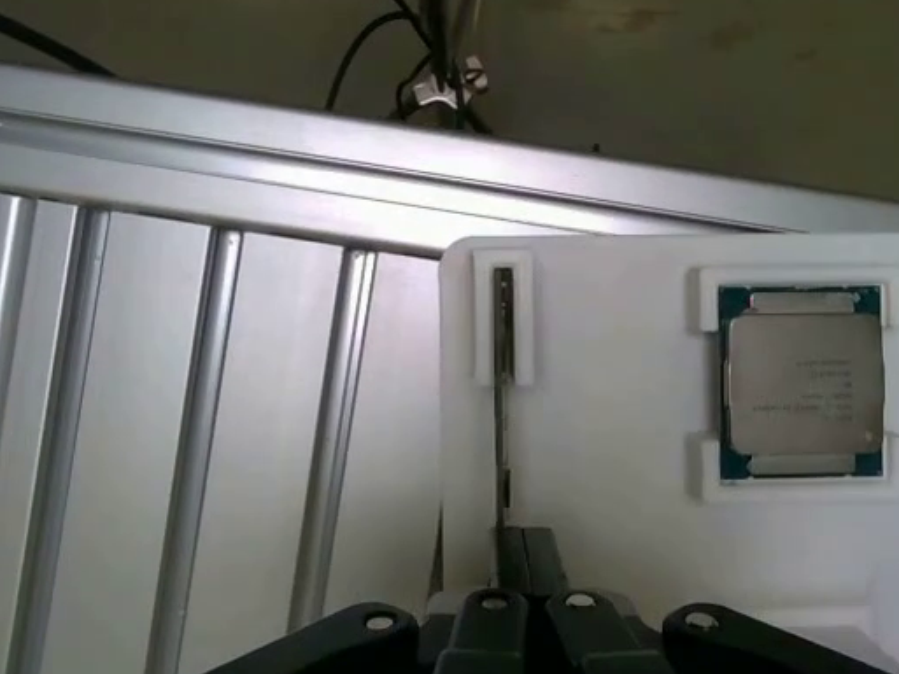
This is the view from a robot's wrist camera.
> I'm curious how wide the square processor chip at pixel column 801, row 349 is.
about 44 millimeters
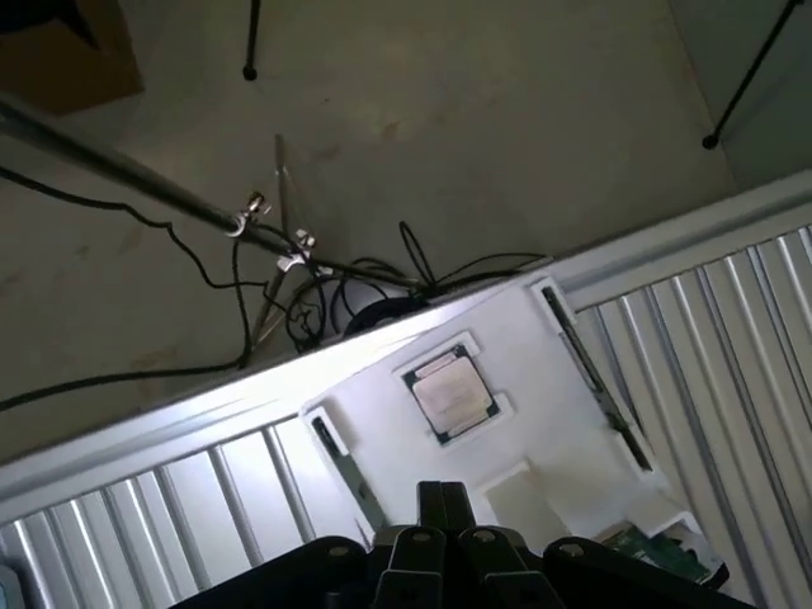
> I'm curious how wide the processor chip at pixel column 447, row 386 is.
about 44 millimeters
